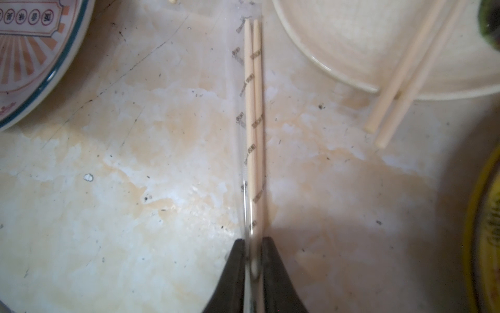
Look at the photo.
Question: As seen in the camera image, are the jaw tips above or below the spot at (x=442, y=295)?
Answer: Above

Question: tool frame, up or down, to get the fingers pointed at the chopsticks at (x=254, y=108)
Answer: Up

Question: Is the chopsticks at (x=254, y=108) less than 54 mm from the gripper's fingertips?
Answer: No

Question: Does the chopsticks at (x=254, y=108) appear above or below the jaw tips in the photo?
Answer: Above

